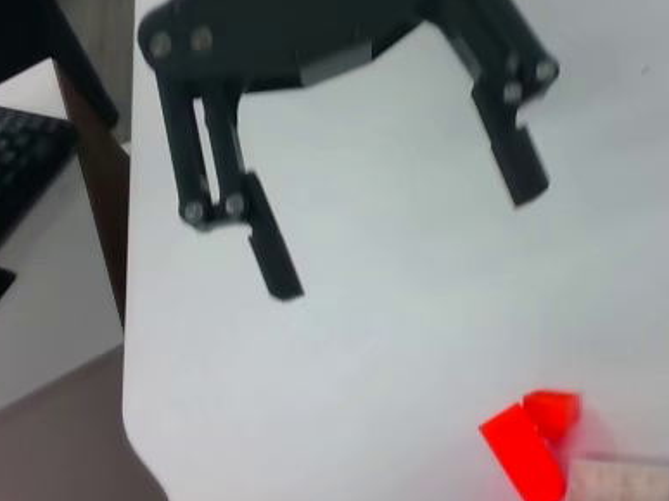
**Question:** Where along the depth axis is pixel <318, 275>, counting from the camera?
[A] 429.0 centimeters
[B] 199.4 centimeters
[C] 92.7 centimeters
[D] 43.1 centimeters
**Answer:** [D]

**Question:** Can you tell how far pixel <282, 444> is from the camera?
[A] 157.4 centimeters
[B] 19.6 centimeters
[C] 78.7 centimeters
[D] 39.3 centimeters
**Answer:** [D]

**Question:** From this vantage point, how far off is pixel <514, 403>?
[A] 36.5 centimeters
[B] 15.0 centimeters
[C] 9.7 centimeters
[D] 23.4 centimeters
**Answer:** [A]

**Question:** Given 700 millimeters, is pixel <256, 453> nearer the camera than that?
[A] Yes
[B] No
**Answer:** [A]

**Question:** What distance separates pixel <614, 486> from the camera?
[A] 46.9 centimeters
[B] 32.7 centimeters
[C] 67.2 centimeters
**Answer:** [B]

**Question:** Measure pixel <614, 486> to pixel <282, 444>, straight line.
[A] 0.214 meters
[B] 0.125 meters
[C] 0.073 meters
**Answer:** [B]

